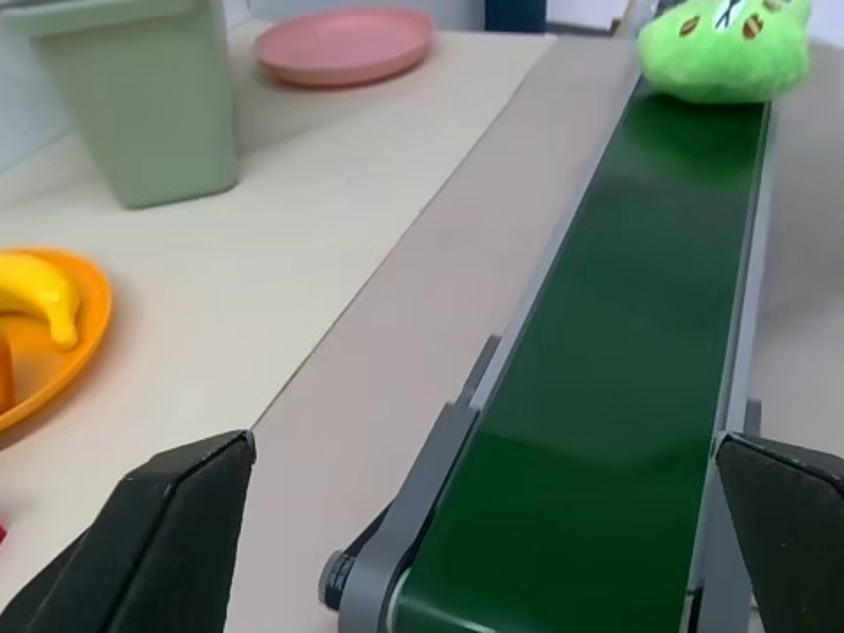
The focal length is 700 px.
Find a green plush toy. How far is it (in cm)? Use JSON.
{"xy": [723, 46], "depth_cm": 39.3}
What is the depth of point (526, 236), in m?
0.46
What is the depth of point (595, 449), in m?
0.24
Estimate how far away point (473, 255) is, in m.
0.45
